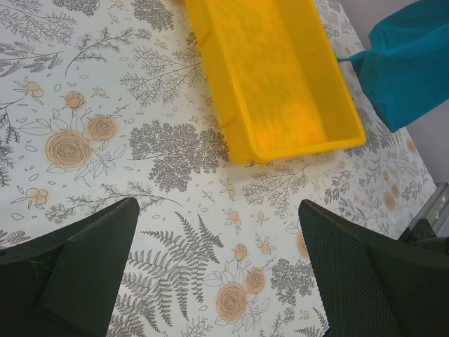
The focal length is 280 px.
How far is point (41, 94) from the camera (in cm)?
27.0
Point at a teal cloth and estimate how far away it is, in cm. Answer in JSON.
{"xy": [403, 74], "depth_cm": 43.6}
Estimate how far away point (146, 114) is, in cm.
32.3
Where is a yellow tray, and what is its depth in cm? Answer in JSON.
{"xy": [283, 96], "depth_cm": 46.0}
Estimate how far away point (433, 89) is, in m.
0.425
